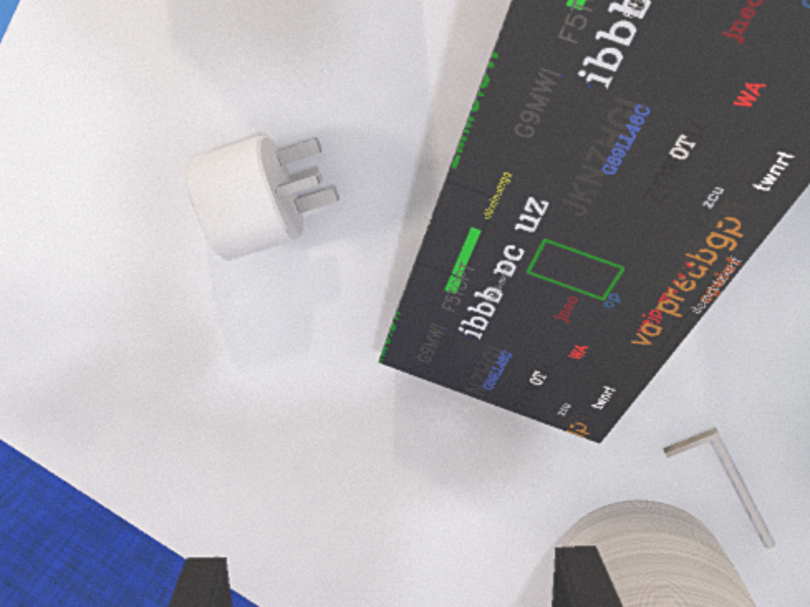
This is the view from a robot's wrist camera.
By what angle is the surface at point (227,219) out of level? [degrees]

1

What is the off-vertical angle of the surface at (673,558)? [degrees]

3

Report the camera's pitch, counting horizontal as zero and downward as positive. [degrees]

68

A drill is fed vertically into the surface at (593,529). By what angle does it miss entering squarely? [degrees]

83

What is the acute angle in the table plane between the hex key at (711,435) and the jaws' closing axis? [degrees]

62

